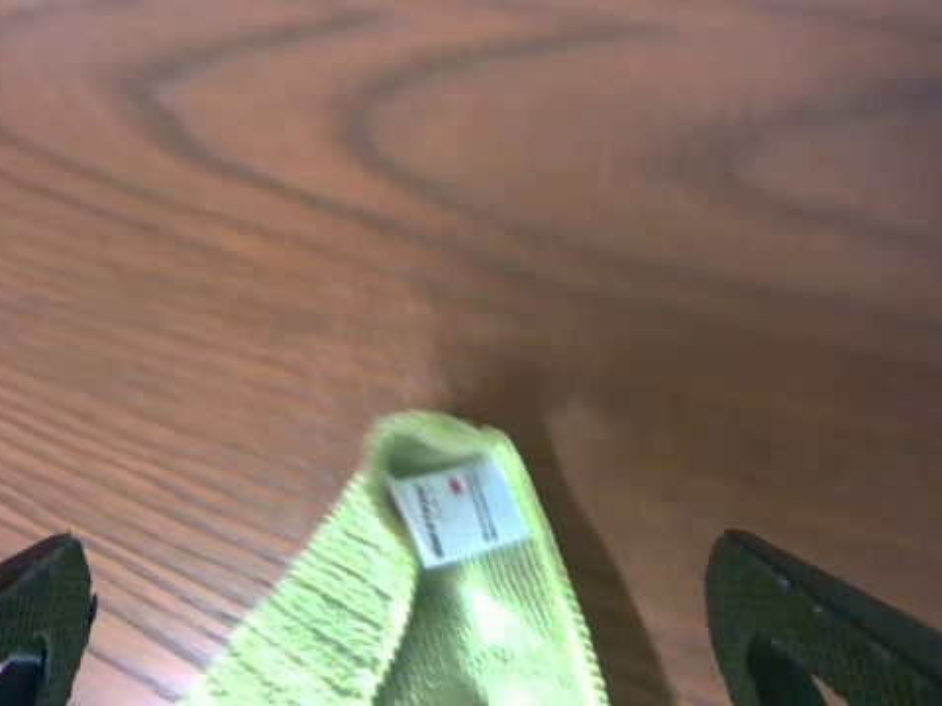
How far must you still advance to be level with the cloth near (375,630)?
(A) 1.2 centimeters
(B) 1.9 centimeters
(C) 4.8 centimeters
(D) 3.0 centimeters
D
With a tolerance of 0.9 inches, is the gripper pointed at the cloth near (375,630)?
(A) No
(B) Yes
A
